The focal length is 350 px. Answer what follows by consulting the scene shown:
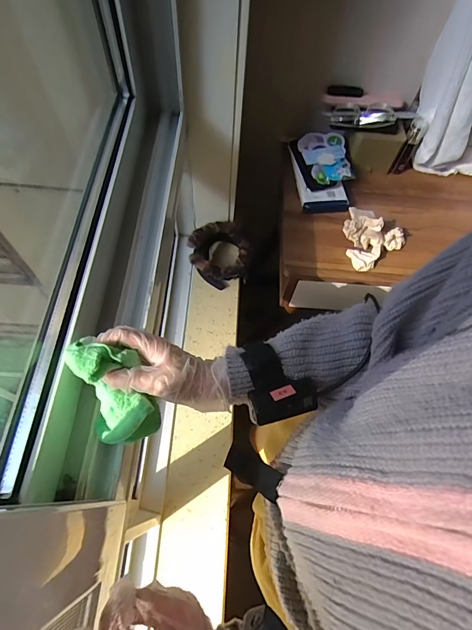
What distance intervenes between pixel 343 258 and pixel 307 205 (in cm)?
15.6

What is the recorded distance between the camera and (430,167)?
2.967 ft

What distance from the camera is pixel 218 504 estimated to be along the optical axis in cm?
70.3

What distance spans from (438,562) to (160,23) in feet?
2.175

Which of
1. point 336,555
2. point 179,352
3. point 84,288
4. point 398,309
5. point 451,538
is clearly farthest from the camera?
point 84,288

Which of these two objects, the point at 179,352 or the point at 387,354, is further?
the point at 179,352

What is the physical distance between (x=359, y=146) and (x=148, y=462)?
34.21 inches

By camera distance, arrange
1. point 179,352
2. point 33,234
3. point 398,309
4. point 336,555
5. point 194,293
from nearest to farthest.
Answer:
point 336,555
point 398,309
point 179,352
point 194,293
point 33,234

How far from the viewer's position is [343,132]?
0.873m

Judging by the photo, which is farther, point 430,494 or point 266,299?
point 266,299

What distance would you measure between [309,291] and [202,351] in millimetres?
295

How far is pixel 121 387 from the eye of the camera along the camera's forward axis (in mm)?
343

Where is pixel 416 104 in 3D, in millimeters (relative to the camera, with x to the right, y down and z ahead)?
(439, -511, 864)

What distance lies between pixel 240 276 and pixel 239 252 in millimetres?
60

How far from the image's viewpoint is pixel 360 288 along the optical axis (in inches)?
32.70

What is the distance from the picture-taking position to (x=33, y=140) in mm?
771

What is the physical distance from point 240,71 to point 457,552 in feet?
2.192

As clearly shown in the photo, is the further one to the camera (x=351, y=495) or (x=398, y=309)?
(x=398, y=309)

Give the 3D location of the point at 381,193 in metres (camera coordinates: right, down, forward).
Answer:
(0.373, -0.313, 0.910)

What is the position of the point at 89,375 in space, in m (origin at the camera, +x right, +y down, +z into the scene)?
(-0.133, 0.054, 0.321)

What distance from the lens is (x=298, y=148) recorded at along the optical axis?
34.46 inches

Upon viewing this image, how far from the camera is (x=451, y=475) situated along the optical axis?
0.174 m

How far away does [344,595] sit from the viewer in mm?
201
